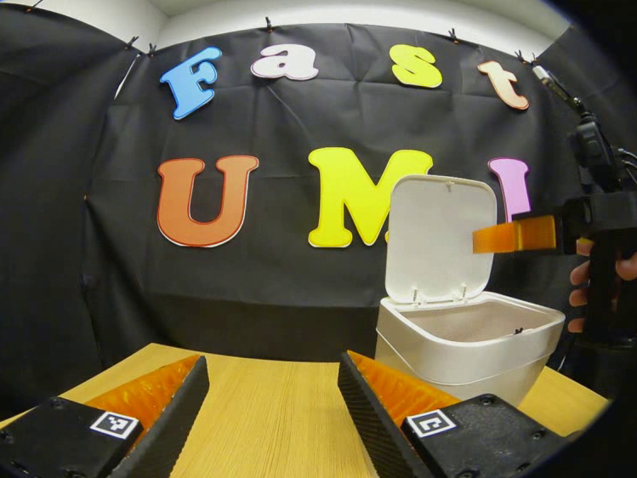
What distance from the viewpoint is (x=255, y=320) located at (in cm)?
62.7

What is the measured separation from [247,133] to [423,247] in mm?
612

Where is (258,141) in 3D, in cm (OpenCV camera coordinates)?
(-16.3, -31.6, 71.2)

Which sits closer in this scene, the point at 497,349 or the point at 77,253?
the point at 497,349

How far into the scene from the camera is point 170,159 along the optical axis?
0.698 metres

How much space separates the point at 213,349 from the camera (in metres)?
0.624

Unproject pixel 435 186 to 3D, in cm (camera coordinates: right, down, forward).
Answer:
(16.5, -8.2, 35.0)

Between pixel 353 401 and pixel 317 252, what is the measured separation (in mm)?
556

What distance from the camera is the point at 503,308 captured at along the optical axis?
0.320 metres

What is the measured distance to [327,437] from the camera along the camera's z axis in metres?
0.330

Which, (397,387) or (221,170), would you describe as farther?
(221,170)

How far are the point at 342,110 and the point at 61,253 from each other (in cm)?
94.4

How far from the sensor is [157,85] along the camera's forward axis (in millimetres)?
700

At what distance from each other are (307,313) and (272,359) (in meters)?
0.170

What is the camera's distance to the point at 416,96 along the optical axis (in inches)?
28.39

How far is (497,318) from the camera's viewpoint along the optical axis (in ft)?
1.084

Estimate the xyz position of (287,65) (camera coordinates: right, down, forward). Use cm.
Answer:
(-7.5, -66.2, 73.8)

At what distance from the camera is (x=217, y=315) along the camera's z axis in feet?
2.052

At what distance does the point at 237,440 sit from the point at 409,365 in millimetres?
306

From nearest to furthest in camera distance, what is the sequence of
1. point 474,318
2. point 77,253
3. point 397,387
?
point 397,387 → point 474,318 → point 77,253

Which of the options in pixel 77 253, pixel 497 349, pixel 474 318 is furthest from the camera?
pixel 77 253

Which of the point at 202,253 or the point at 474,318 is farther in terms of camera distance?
the point at 202,253

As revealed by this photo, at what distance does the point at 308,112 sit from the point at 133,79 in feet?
2.330
